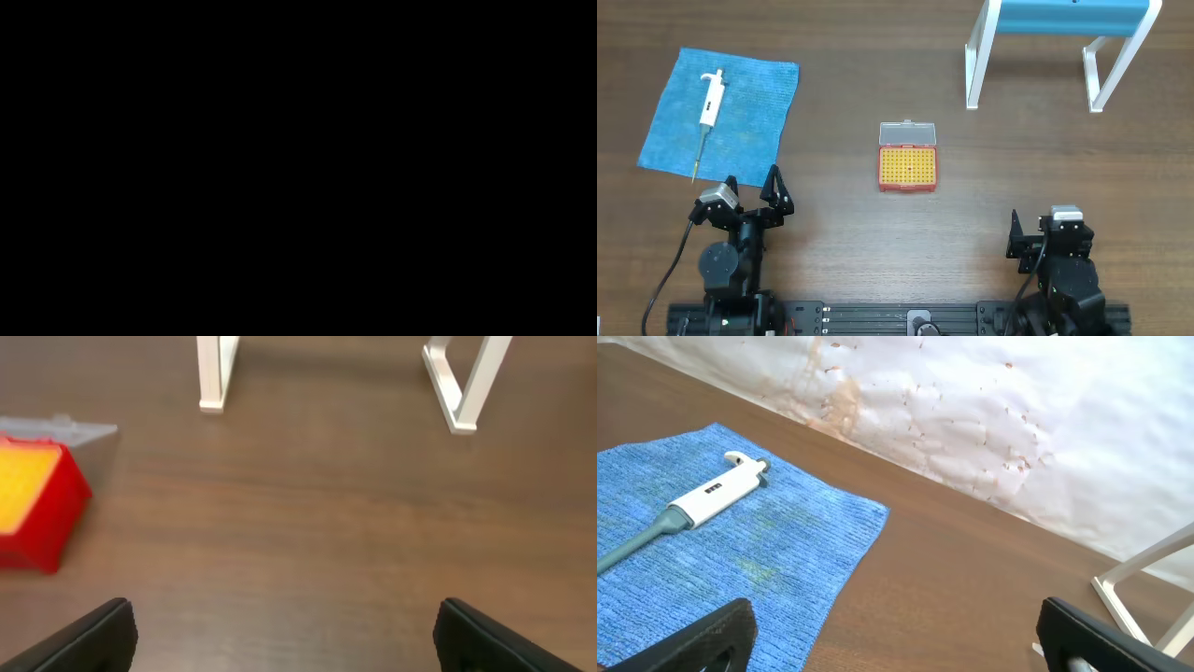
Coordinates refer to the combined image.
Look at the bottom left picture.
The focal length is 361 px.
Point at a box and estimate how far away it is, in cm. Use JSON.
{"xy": [2, 507], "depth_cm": 24.5}
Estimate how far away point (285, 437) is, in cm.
38.7
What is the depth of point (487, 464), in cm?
37.9
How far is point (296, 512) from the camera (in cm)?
32.6
